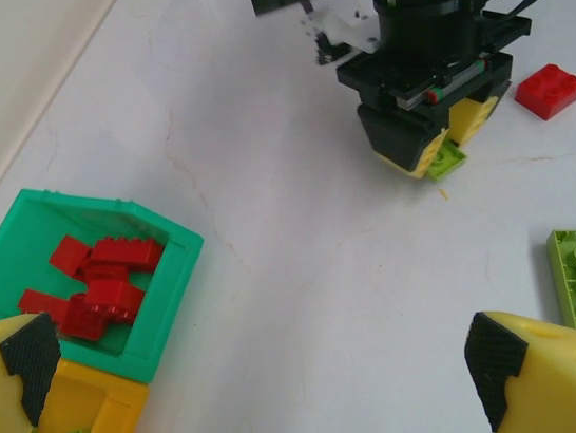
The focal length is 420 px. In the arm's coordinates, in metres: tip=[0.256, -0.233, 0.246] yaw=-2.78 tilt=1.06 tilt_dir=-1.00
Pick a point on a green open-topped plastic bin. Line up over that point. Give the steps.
Green open-topped plastic bin: at (13, 265)
Spot straight below the gripper: (381, 407)
Gap right in the image ≈ -0.301 m
Gap up in the image ≈ 0.119 m
Image right, in the arm's axes = (cos(yaw), sin(yaw)) = (cos(-2.78), sin(-2.78)) = (-0.935, -0.354)
Image up, in the arm's axes = (-sin(yaw), cos(yaw)) = (0.354, -0.935)
Move = gap right * image right + gap up * image up = -0.301 * (-0.935, -0.354) + 0.119 * (0.354, -0.935) = (0.324, -0.005) m
New position = tip + move = (0.256, -0.233) + (0.324, -0.005) = (0.580, -0.238) m
Length of the move = sqrt(0.324^2 + (-0.005)^2) = 0.324 m
Already lined up (within 0.02 m)? 0.324 >= 0.02, so no
